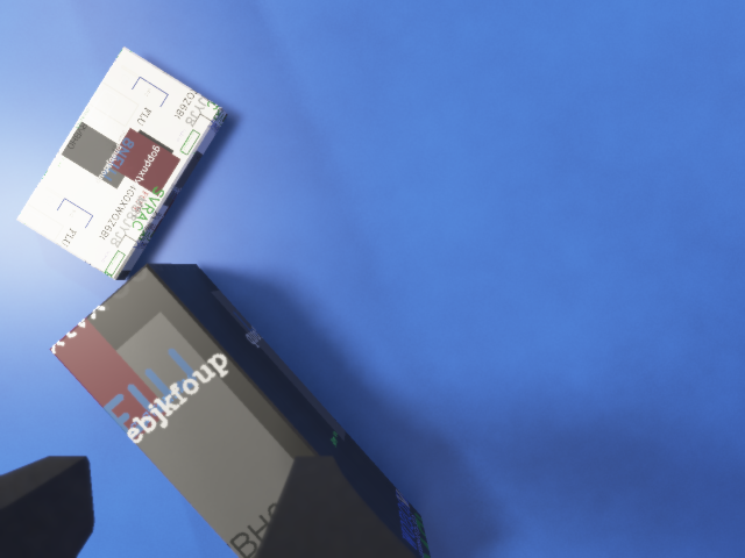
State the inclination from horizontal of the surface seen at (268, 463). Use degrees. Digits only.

0

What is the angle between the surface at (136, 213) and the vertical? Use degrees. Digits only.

90

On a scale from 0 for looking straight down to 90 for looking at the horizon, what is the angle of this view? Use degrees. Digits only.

2

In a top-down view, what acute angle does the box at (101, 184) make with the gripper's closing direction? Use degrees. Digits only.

58

